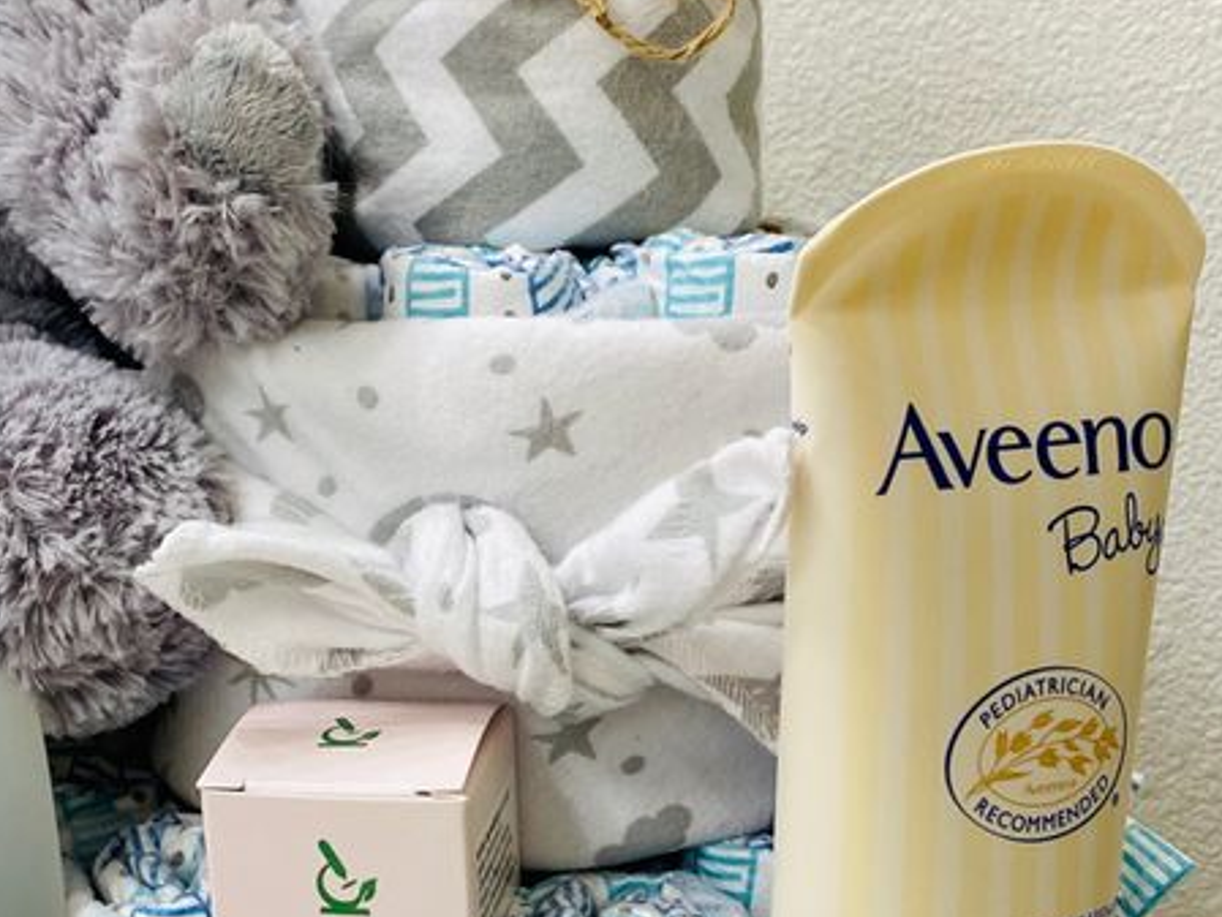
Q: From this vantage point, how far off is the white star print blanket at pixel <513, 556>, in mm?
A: 522 mm
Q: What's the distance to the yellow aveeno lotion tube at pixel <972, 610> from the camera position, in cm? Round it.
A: 49 cm
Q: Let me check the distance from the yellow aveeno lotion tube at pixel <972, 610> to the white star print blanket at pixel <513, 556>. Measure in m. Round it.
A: 0.08 m
